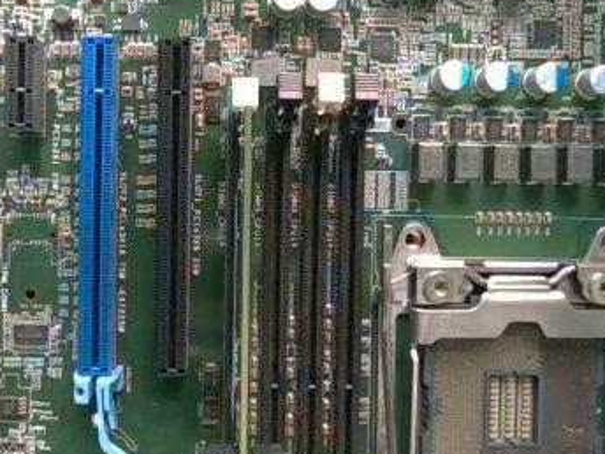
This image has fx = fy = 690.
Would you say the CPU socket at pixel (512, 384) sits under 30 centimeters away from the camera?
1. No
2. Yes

2. Yes

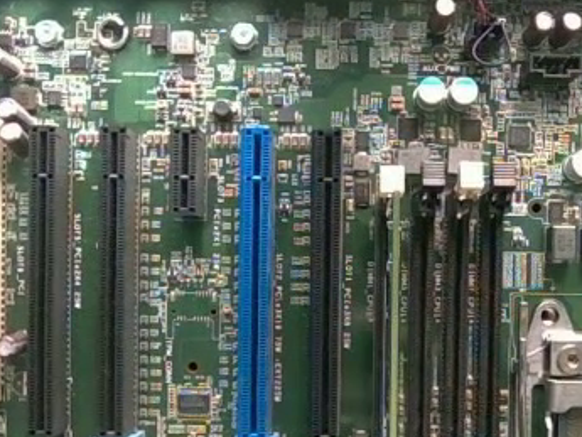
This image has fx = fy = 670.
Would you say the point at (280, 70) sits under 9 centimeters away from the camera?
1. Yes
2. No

2. No

